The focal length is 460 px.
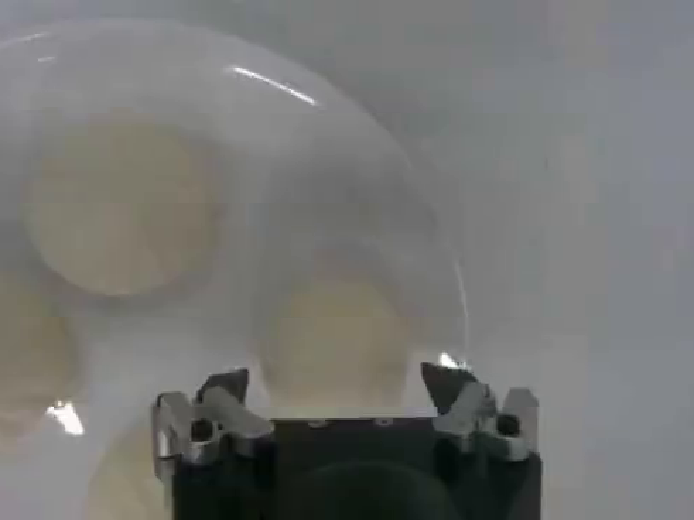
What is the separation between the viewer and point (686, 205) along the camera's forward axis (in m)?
0.34

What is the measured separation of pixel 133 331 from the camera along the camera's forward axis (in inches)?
8.44

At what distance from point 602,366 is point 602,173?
0.421 ft

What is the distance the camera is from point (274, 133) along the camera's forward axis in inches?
8.90

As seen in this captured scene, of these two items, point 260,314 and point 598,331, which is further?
point 598,331

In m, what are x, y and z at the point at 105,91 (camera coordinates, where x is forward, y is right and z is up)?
(0.198, -0.108, 0.075)

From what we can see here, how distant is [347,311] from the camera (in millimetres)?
247

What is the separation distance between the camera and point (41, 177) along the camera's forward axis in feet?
0.64

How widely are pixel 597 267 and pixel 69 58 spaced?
1.056ft

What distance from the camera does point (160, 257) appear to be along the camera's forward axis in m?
0.22

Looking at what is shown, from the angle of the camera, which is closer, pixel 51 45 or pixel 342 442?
pixel 342 442

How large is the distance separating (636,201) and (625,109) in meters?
0.06

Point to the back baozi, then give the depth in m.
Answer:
[334, 334], 0.246 m

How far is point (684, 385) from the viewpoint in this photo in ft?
1.11

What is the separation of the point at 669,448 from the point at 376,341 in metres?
0.25

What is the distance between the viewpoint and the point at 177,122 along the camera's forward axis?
212 millimetres

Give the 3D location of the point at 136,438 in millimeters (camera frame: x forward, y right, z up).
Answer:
(215, -102, -87)

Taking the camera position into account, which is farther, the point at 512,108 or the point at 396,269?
the point at 512,108
